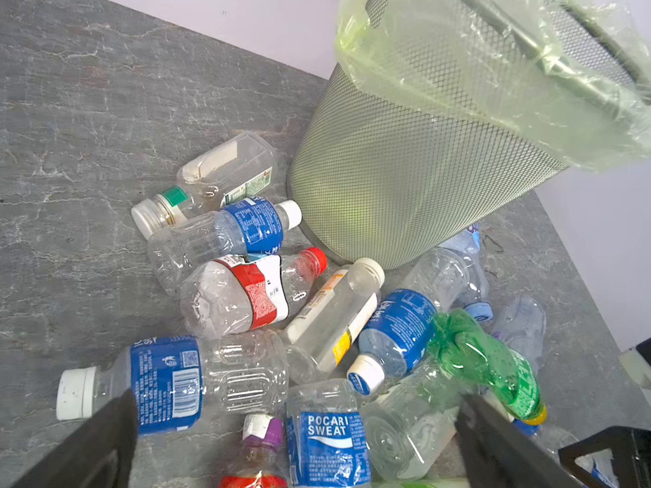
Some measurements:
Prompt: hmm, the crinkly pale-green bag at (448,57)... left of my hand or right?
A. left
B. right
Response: B

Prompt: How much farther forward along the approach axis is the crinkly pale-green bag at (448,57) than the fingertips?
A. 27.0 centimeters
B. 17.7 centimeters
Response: B

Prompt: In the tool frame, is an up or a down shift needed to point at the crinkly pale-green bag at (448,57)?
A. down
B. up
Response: B

